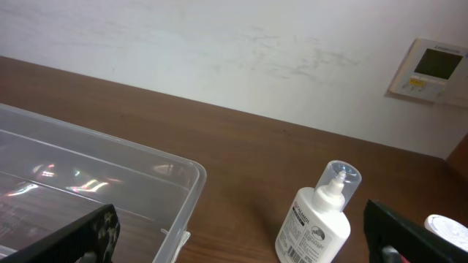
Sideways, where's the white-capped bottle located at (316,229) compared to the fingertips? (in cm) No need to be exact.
right: 8
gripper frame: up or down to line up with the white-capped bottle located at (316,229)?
down
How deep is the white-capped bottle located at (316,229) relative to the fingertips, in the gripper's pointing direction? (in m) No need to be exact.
0.09
